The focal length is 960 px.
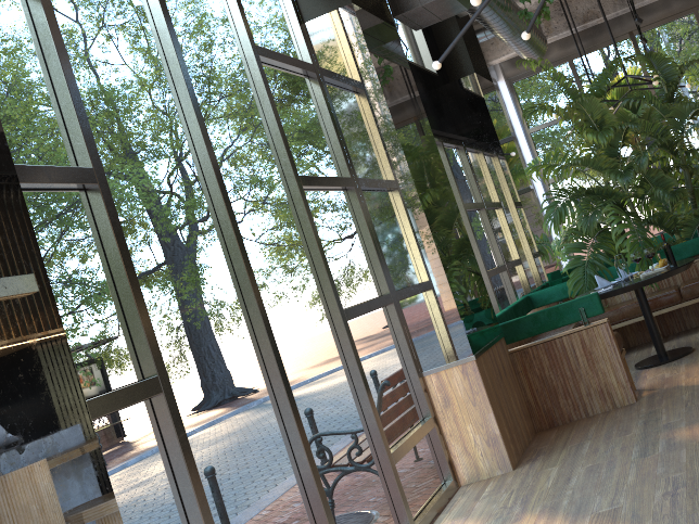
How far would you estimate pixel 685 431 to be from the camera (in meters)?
5.63

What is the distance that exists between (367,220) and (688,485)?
2751 mm

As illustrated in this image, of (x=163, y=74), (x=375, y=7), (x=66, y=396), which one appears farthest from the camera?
(x=375, y=7)

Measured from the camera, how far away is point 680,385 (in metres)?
6.97

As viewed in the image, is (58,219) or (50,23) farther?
(50,23)

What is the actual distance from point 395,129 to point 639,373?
3292 millimetres

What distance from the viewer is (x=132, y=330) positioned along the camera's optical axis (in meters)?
3.71

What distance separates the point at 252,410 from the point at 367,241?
2.28m

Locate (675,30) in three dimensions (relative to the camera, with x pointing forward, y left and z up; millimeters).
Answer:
(13411, -4727, 3349)

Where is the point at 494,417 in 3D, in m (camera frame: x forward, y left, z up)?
(6.30, -0.95, -1.00)

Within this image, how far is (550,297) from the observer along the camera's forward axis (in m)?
9.97

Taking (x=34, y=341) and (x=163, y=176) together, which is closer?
(x=34, y=341)

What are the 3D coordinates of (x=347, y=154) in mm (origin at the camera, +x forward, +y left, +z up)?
(6515, 11, 727)

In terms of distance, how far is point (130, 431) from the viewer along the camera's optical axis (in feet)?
11.6

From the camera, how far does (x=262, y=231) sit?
16.5 ft

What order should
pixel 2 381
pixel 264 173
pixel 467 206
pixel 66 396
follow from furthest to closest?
pixel 467 206
pixel 264 173
pixel 66 396
pixel 2 381

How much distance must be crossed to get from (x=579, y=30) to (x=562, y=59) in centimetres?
72

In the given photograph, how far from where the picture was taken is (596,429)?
259 inches

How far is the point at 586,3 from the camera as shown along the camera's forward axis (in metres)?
13.0

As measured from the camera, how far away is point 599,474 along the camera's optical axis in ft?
17.7

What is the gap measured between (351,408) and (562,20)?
927 centimetres

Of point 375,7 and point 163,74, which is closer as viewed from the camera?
point 163,74

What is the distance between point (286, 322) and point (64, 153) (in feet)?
5.36
